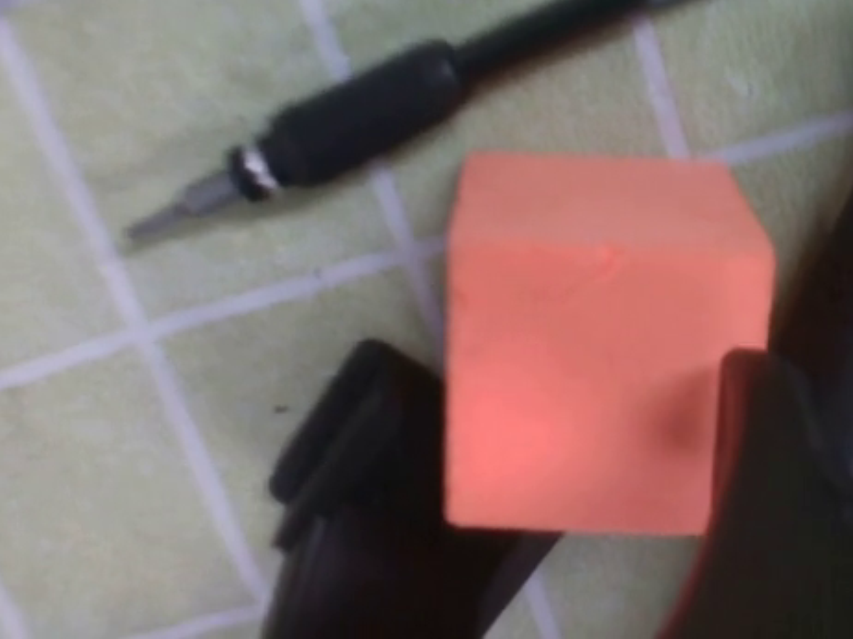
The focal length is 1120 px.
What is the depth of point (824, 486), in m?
0.08
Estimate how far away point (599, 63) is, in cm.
14.6
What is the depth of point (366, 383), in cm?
15.3
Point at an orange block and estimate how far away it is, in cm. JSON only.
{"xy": [608, 277], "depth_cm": 11.8}
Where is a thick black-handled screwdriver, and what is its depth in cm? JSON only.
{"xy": [322, 139], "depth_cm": 13.9}
